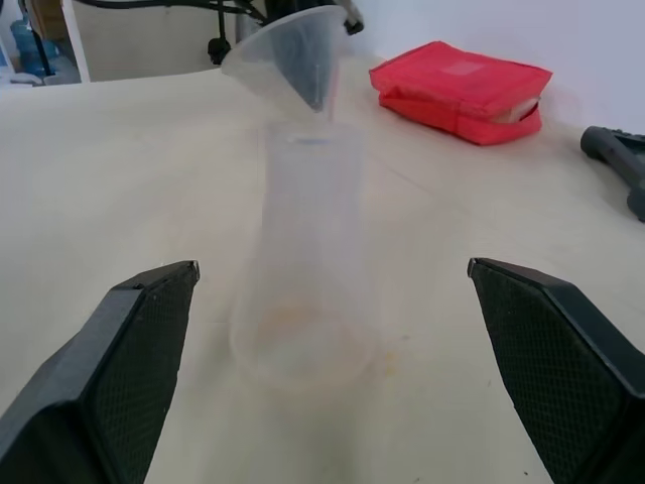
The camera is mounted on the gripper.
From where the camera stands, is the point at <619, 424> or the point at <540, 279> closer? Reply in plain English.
In the comparison between the point at <619, 424> and the point at <540, 279>, the closer to the camera is the point at <619, 424>.

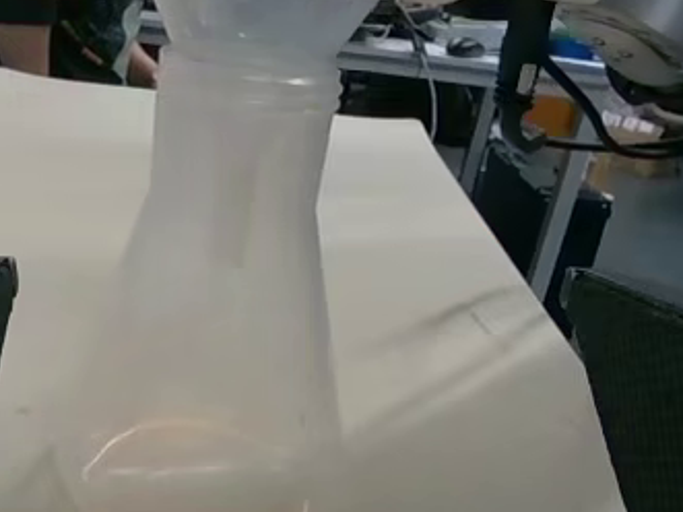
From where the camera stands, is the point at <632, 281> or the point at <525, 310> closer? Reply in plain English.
In the comparison between the point at <632, 281> and the point at <525, 310>, the closer to the camera is the point at <632, 281>.

